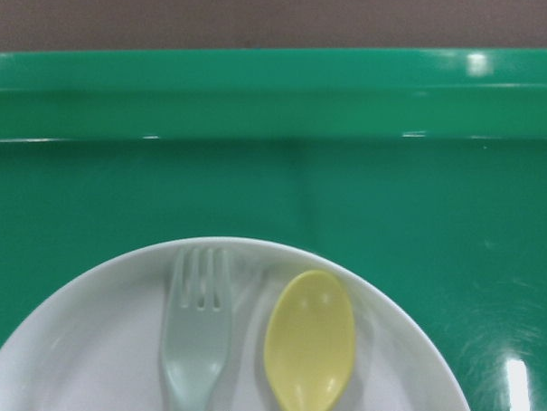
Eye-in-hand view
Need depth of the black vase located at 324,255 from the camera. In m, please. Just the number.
Not in this picture
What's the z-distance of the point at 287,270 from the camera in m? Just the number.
0.160
